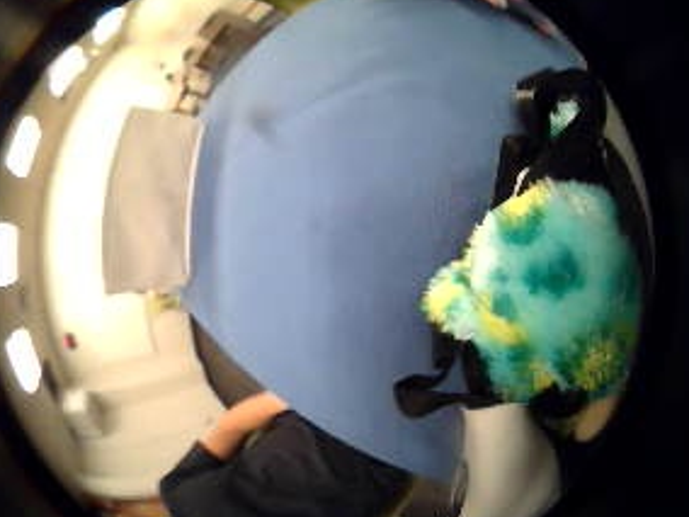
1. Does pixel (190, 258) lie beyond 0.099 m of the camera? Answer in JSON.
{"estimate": true}
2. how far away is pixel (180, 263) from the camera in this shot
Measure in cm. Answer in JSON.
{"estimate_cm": 22.3}
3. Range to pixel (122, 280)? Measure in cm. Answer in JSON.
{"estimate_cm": 14.6}
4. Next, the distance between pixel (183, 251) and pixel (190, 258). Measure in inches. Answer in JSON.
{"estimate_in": 0.8}
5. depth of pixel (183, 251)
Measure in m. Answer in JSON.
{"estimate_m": 0.225}
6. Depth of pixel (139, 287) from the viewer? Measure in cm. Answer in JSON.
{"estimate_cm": 16.8}
